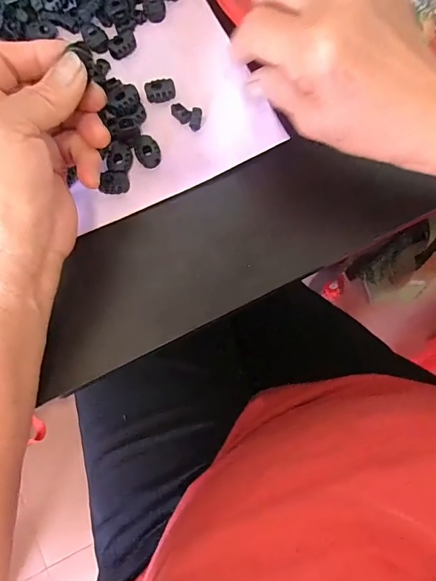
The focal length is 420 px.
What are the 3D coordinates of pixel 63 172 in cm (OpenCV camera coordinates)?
(-9.5, -7.3, 26.1)

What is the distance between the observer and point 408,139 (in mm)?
221

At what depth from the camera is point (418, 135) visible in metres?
0.22

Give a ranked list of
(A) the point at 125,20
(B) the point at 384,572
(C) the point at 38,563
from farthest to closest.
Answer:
1. (C) the point at 38,563
2. (A) the point at 125,20
3. (B) the point at 384,572

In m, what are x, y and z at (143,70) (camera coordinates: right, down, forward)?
(-0.056, -0.165, 0.316)

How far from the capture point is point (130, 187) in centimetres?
29.3

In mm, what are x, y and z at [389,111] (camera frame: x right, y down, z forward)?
(86, -90, 211)

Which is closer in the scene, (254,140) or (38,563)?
(254,140)

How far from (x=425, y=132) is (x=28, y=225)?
0.667ft

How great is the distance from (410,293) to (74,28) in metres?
0.87

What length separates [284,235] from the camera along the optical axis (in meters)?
0.30

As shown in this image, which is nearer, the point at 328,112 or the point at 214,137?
the point at 328,112

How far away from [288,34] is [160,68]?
0.478 feet

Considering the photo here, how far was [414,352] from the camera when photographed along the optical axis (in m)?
0.99

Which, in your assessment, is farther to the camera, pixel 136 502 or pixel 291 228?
pixel 136 502

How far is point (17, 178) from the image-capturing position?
19.5 centimetres

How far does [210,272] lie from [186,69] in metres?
0.15

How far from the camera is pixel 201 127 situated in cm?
30.3

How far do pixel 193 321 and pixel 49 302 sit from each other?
0.307ft

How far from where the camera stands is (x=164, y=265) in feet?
0.95

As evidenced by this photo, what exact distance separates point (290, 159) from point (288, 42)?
0.10 meters

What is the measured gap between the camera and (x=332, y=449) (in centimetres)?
26.7

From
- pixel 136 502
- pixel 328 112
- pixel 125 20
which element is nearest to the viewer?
pixel 328 112
